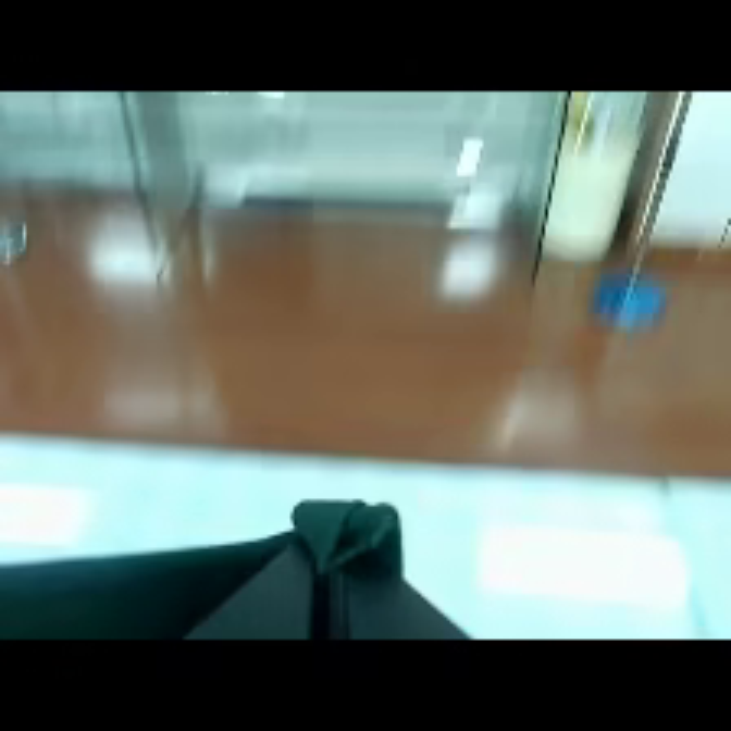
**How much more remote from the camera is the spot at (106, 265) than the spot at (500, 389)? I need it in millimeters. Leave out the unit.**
226

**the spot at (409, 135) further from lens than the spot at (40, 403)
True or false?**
True

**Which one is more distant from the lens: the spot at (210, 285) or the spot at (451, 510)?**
spot at (210, 285)

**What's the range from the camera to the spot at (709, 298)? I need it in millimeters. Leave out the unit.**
1036

